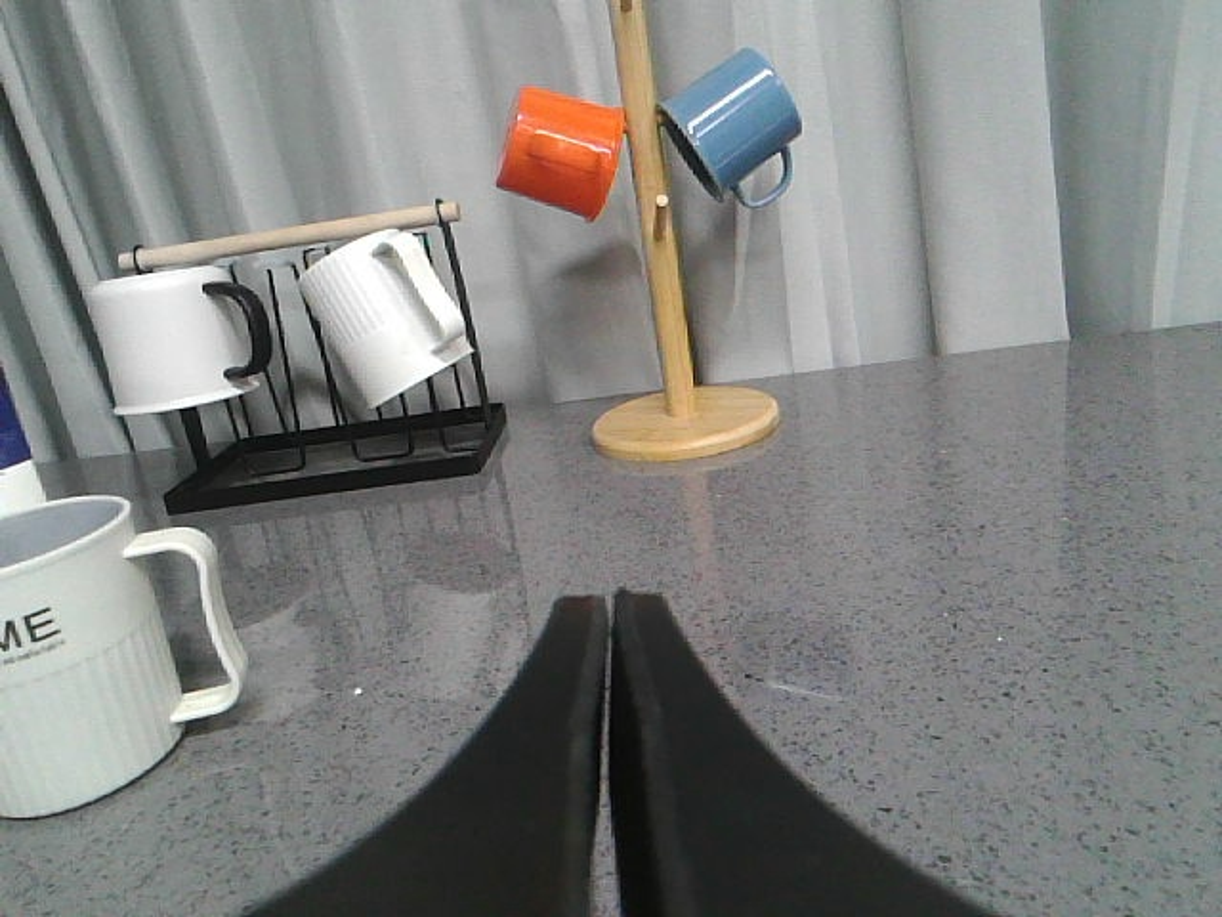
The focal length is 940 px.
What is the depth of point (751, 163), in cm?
60.3
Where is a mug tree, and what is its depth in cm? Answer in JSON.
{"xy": [676, 383], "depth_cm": 66.4}
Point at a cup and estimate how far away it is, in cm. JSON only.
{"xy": [94, 650], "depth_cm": 34.2}
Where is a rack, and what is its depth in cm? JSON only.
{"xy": [342, 455], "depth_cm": 71.8}
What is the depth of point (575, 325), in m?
0.78
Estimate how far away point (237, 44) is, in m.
0.77
